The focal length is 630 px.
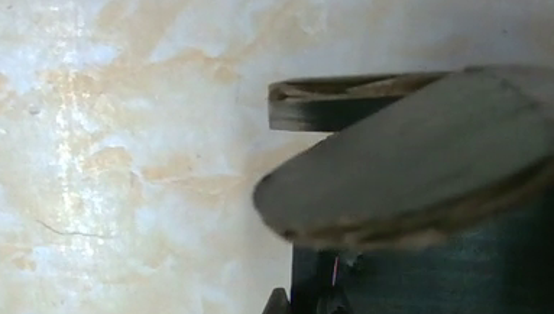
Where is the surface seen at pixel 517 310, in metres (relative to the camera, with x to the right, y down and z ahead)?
(0.062, 0.040, 0.156)

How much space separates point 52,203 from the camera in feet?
0.610

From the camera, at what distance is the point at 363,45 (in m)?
0.163

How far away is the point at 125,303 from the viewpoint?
7.54 inches

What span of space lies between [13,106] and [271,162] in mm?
74

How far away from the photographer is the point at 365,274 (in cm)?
15.8

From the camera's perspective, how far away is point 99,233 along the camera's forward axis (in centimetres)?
18.7

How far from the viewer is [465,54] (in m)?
0.160

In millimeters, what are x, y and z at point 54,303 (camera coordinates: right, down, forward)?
(-69, 46, 195)

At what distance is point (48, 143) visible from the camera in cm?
18.1

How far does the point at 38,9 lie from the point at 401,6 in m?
0.095

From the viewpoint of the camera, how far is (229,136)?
0.570 feet

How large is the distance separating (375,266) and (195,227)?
0.181 feet

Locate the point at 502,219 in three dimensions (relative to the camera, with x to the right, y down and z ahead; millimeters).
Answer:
(56, 15, 152)

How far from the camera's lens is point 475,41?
159 mm

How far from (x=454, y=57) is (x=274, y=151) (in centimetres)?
5.4

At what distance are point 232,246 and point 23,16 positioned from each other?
0.273ft

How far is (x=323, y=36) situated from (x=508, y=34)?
0.153 feet
